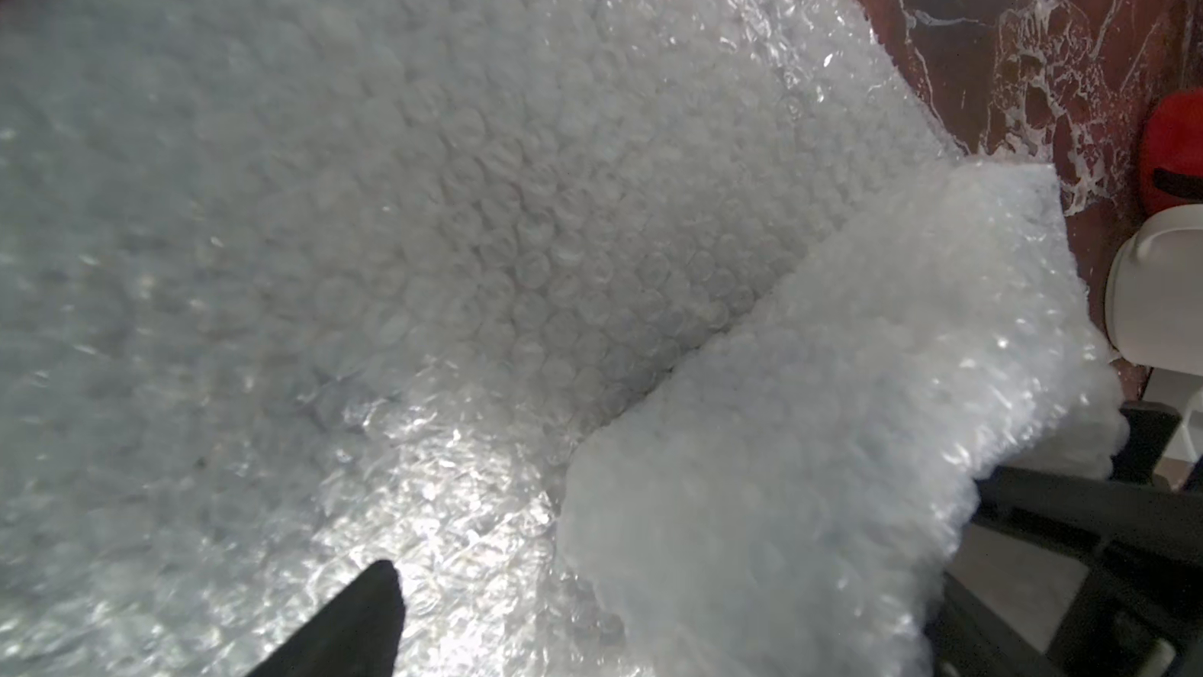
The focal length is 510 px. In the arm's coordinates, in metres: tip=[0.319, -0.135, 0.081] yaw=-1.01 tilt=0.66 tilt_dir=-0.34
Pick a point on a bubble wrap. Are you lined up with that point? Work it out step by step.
Bubble wrap: at (406, 123)
Spot straight below the gripper: (539, 463)
Gap right in the image ≈ -0.031 m
Gap up in the image ≈ 0.086 m
Image right, in the arm's axes = (cos(yaw), sin(yaw)) = (cos(-1.01), sin(-1.01)) = (0.532, -0.847)
Image up, in the arm's axes = (-sin(yaw), cos(yaw)) = (0.847, 0.532)
Move = gap right * image right + gap up * image up = -0.031 * (0.532, -0.847) + 0.086 * (0.847, 0.532) = (0.056, 0.072) m
Target = tip + move = (0.319, -0.135) + (0.056, 0.072) = (0.375, -0.063) m
Length of the move = sqrt(0.056^2 + 0.072^2) = 0.091 m
Lined up (within 0.02 m)? 0.091 >= 0.02, so no
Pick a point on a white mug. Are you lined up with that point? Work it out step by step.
White mug: at (1194, 320)
Spot straight below the gripper: (539, 463)
Gap right in the image ≈ 0.365 m
Gap up in the image ≈ 0.017 m
Image right, in the arm's axes = (cos(yaw), sin(yaw)) = (cos(-1.01), sin(-1.01)) = (0.532, -0.847)
Image up, in the arm's axes = (-sin(yaw), cos(yaw)) = (0.847, 0.532)
Move = gap right * image right + gap up * image up = 0.365 * (0.532, -0.847) + 0.017 * (0.847, 0.532) = (0.209, -0.300) m
Target = tip + move = (0.319, -0.135) + (0.209, -0.300) = (0.528, -0.435) m
Length of the move = sqrt(0.209^2 + (-0.300)^2) = 0.366 m
Lined up (within 0.02 m)? 0.366 >= 0.02, so no
